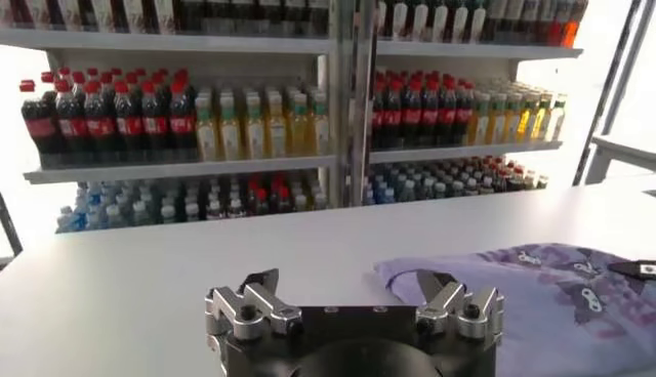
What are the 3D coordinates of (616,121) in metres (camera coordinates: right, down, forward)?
(1.927, -0.483, 2.238)

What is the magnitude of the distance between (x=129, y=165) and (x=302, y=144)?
0.531 metres

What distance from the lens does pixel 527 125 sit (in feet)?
4.346

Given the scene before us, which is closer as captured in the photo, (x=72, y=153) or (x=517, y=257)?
(x=517, y=257)

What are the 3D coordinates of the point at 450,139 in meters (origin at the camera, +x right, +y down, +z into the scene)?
(0.466, -0.205, 1.287)

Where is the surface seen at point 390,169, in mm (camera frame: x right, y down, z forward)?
(257, -101, 1406)

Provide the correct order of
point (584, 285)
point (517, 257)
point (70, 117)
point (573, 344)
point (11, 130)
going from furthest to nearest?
point (11, 130)
point (70, 117)
point (517, 257)
point (584, 285)
point (573, 344)

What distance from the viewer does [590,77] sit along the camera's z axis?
1.350 metres

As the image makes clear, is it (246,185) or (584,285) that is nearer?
(584,285)

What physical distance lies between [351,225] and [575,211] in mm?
451

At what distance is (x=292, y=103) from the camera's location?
3.592ft

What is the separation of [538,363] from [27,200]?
166.0 centimetres

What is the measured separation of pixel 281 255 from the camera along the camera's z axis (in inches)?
19.30

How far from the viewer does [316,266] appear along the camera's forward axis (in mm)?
471

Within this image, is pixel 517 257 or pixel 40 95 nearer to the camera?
pixel 517 257

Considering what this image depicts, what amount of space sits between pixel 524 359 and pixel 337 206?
0.890 metres

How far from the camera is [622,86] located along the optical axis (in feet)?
6.863

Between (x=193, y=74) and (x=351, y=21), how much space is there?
64.1 centimetres

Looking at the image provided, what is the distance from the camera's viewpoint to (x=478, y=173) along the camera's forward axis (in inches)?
55.84

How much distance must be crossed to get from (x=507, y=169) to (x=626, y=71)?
4.589 feet

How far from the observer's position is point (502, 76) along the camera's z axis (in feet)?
5.329

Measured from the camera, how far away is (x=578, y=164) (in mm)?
1366

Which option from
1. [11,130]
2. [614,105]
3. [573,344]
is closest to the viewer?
[573,344]
